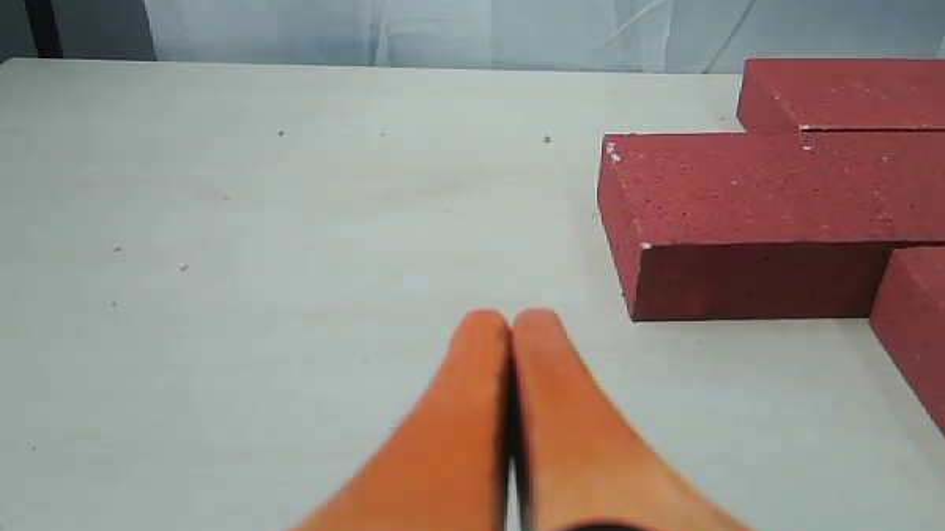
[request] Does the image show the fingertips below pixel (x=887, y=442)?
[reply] No
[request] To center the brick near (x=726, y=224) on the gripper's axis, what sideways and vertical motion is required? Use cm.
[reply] 11.4 centimetres to the right / 9.7 centimetres down
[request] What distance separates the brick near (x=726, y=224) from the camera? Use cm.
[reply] About 40.0 centimetres
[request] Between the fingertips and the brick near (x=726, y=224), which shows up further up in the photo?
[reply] The brick near (x=726, y=224)
